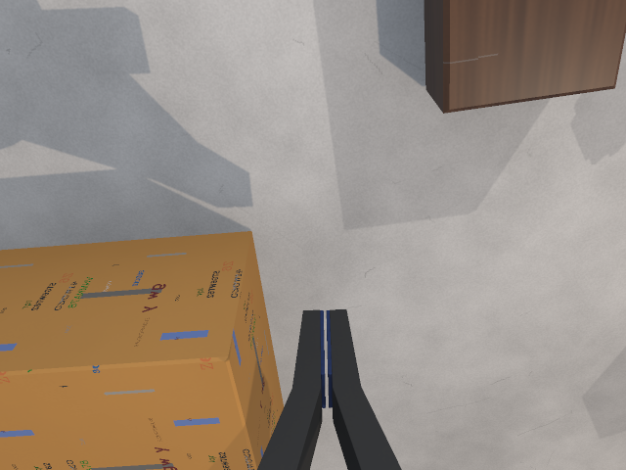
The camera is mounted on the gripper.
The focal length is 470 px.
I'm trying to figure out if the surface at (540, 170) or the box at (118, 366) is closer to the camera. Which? Looking at the surface at (540, 170) and the box at (118, 366), what sits nearer the lens is the box at (118, 366).
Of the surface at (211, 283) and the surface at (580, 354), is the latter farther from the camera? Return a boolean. True
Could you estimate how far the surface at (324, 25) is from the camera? In camera coordinates, the surface at (324, 25) has a depth of 14.1 cm.
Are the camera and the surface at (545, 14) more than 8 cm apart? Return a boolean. True
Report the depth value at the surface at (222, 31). The estimated depth of the surface at (222, 31) from the camera is 14.2 cm.
